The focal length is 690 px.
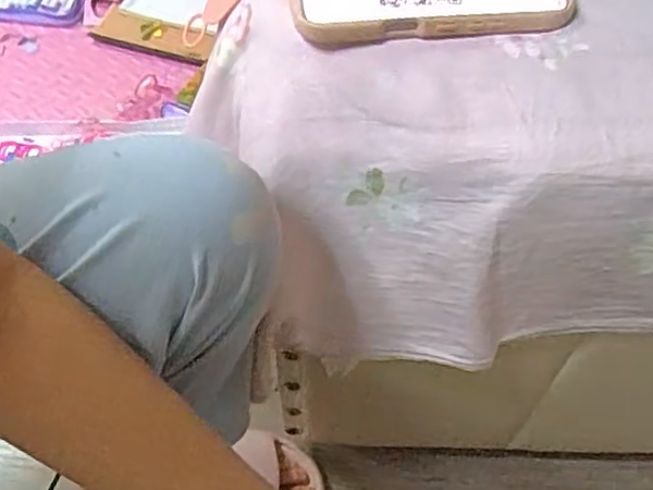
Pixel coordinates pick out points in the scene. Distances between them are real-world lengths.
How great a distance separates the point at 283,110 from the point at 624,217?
0.682ft

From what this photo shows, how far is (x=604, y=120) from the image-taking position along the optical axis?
1.299 ft

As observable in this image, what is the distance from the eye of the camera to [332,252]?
1.559 ft

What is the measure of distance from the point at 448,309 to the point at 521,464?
37.1cm

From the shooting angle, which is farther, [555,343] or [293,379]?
[293,379]

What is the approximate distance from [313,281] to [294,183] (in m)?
0.076

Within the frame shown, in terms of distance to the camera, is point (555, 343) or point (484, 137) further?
point (555, 343)

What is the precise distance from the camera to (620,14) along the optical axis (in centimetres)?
42.7

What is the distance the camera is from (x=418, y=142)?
412 millimetres

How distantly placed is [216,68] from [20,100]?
2.451 ft

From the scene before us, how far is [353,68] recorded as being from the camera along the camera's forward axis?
1.344 ft

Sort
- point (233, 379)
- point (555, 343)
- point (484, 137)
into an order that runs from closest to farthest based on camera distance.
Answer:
point (484, 137) < point (233, 379) < point (555, 343)

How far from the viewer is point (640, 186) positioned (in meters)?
0.399

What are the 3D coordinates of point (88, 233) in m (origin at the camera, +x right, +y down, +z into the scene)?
(-0.115, -0.005, 0.326)

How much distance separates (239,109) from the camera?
452 millimetres

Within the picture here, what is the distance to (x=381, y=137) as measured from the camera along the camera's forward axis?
1.376 ft

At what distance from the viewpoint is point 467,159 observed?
1.332 feet

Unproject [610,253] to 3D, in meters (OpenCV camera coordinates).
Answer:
(0.169, 0.006, 0.431)

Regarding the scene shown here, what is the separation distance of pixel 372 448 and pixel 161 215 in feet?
1.634

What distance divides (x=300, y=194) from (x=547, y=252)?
0.157 metres

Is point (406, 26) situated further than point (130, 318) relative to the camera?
Yes

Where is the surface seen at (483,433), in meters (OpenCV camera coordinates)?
(0.148, 0.181, 0.661)

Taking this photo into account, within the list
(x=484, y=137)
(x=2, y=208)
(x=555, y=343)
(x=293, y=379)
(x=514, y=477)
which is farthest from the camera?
(x=514, y=477)
